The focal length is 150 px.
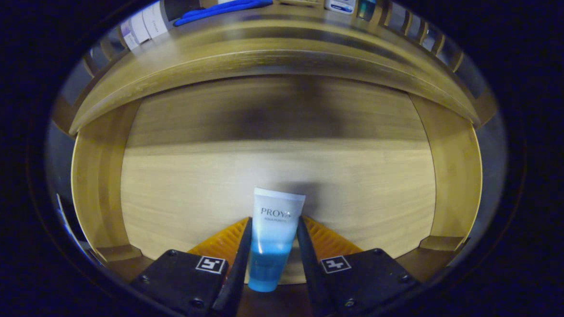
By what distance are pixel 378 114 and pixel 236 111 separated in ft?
0.606

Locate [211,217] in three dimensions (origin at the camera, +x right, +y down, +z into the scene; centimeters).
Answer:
(-7.0, 6.8, 13.2)

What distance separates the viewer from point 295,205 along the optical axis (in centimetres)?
12.1

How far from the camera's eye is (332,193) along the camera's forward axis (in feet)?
0.469

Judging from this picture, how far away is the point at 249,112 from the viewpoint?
0.165 m

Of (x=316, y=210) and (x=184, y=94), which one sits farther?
(x=184, y=94)

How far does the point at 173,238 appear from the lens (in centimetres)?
11.9

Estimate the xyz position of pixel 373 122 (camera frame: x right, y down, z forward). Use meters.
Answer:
(0.119, -0.053, 0.169)

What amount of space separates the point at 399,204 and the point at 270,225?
15.5 cm

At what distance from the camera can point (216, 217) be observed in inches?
5.22

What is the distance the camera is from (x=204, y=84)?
0.176 meters

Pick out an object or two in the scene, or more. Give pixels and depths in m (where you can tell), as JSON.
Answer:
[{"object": "teal bottle", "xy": [366, 7]}, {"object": "countertop", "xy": [273, 29]}, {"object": "white-to-blue cosmetic tube", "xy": [273, 236], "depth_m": 0.113}, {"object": "white box", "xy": [149, 22]}, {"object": "open wooden drawer", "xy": [207, 195], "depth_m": 0.138}]

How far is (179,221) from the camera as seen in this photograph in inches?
5.00

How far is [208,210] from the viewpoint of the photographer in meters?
0.134

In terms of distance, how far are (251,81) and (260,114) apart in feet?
0.213

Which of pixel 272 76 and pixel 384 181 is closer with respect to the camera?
pixel 384 181

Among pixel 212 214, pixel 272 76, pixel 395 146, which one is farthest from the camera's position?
pixel 272 76

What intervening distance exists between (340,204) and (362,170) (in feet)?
0.156
